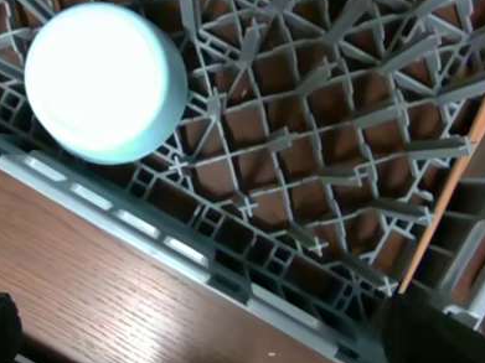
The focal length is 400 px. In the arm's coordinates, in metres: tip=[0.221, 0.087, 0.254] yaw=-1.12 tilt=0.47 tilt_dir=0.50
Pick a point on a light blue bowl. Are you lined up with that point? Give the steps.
Light blue bowl: pixel (108, 81)
Where the gripper would land: (202, 218)
Error right in the picture ≈ -0.063 m
Error up in the picture ≈ 0.098 m
Picture right, in the arm's axes = (cos(yaw), sin(yaw)) = (cos(-1.12), sin(-1.12)) = (0.436, -0.900)
Picture up, in the arm's axes = (-sin(yaw), cos(yaw)) = (0.900, 0.436)
Move = error right × picture right + error up × picture up = -0.063 × (0.436, -0.900) + 0.098 × (0.900, 0.436) = (0.061, 0.099) m
Goal = tip + move = (0.221, 0.087) + (0.061, 0.099) = (0.282, 0.186) m
Distance to move = √(0.061² + 0.099²) = 0.116 m
Lined up (within 0.02 m)? 0.116 ≥ 0.02, so no
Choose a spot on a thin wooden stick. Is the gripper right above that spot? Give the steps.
Thin wooden stick: pixel (443, 200)
Where the gripper would land: (202, 218)
Error right in the picture ≈ 0.199 m
Error up in the picture ≈ 0.019 m
Picture right, in the arm's axes = (cos(yaw), sin(yaw)) = (cos(-1.12), sin(-1.12)) = (0.436, -0.900)
Picture up, in the arm's axes = (-sin(yaw), cos(yaw)) = (0.900, 0.436)
Move = error right × picture right + error up × picture up = 0.199 × (0.436, -0.900) + 0.019 × (0.900, 0.436) = (0.104, -0.171) m
Goal = tip + move = (0.221, 0.087) + (0.104, -0.171) = (0.325, -0.084) m
Distance to move = √(0.104² + (-0.171)²) = 0.200 m
Lined up (within 0.02 m)? 0.200 ≥ 0.02, so no
